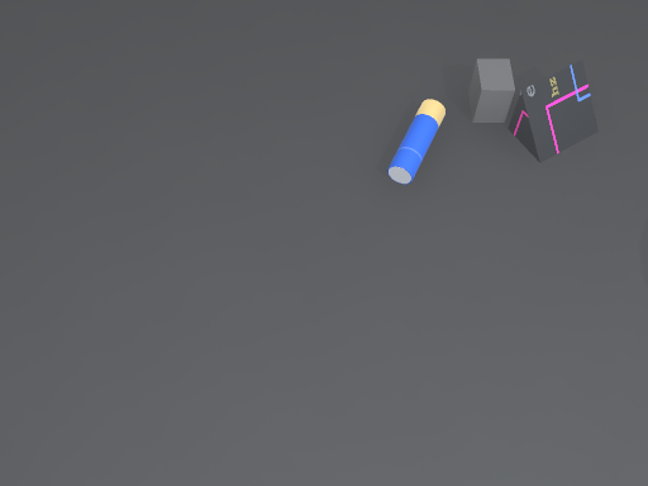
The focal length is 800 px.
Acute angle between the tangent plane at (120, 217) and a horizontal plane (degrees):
0 deg
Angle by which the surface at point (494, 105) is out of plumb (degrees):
0 deg
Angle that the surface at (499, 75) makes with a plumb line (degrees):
90 deg
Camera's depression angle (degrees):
59 deg
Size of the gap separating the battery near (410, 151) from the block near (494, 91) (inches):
0.8 inches
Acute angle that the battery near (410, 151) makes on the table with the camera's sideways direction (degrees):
65 deg
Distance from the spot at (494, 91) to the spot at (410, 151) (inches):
2.9 inches
